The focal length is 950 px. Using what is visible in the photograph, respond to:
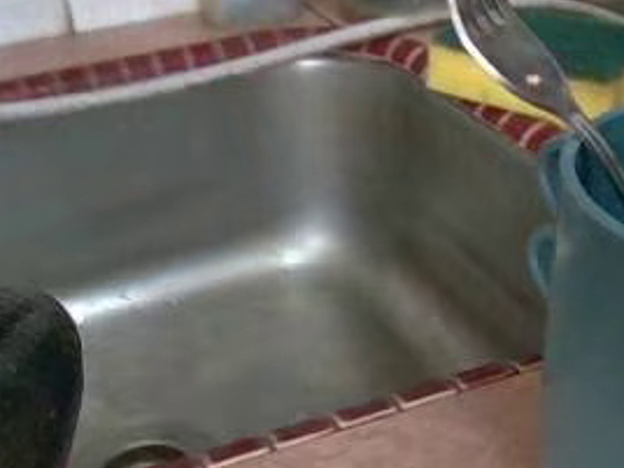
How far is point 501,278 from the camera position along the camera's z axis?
18.94 inches

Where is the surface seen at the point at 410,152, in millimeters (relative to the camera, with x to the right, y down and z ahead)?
(56, -47, 538)

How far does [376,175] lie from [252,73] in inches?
3.83

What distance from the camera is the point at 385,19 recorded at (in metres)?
0.56

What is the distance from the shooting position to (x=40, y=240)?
0.56 metres

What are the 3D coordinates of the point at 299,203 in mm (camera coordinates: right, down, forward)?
(-9, -20, 605)

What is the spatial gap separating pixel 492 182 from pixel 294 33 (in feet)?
0.57

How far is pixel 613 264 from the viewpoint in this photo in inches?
6.90

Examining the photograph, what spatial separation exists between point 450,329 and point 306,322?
9.8cm

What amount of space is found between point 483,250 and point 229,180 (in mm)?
174

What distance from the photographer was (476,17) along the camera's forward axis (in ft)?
0.65

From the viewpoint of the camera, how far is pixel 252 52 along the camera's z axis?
22.24 inches

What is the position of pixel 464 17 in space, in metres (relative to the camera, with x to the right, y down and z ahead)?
(0.032, -0.045, 0.198)

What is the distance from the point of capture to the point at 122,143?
54.7 cm

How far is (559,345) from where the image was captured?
0.655ft

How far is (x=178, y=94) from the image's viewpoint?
0.55 metres
